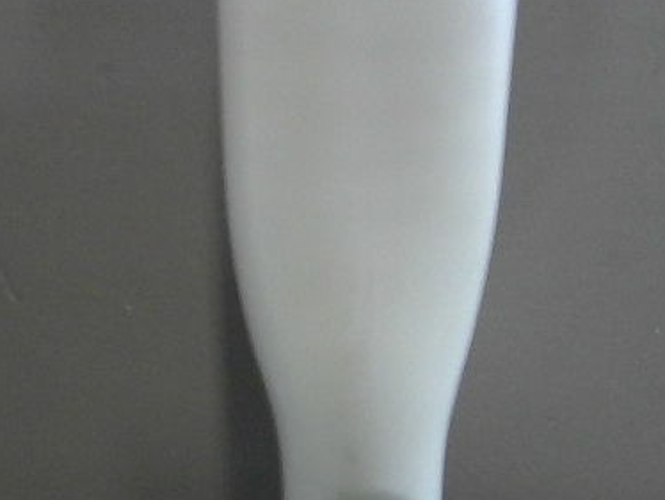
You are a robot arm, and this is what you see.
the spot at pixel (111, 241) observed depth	30.8 centimetres.
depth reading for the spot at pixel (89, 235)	30.7 centimetres.
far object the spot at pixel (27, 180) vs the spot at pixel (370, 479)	The spot at pixel (27, 180).
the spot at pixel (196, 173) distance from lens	30.2 centimetres.
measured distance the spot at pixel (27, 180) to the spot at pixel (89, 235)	3.1 centimetres.
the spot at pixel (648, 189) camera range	31.0 centimetres.
